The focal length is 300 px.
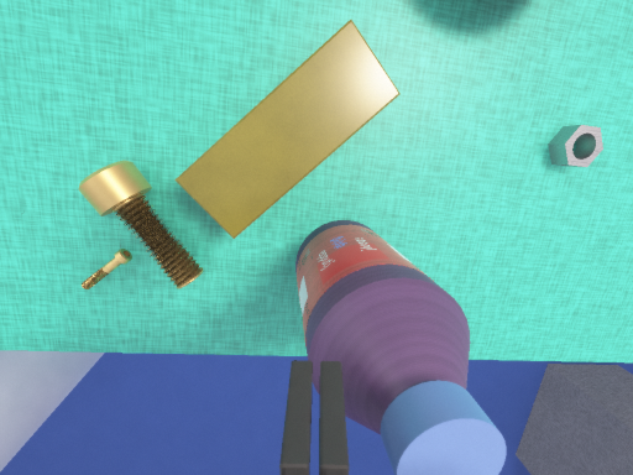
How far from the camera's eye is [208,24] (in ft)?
0.56

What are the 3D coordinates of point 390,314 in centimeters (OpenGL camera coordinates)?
(2.5, -2.6, -10.3)

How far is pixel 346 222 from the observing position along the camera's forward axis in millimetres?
204

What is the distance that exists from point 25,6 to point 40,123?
2.26 inches

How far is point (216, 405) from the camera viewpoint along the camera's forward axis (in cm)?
111.9

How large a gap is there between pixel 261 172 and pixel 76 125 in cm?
11.9

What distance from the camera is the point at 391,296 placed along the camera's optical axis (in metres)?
0.11

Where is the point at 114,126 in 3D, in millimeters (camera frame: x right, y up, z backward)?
(-119, 65, -178)

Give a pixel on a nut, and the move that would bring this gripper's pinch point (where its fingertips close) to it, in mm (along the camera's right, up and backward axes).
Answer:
(582, 150), offset (186, 105, -114)

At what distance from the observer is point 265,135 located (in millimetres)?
148

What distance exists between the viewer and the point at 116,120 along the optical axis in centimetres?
17.7

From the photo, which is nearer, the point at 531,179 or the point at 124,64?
the point at 124,64

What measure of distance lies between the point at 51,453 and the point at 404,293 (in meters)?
1.59

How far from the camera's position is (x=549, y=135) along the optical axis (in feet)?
0.69

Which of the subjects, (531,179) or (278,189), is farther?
(531,179)

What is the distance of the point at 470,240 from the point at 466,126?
3.19 inches

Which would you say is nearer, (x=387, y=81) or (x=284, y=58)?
(x=387, y=81)

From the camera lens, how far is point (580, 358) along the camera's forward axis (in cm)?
27.0

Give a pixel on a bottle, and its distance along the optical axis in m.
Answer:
(395, 351), 0.096 m

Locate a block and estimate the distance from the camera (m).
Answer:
(291, 131), 0.149 m

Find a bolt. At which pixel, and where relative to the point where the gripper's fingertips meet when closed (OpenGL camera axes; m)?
(129, 203), offset (-0.105, 0.064, -0.074)
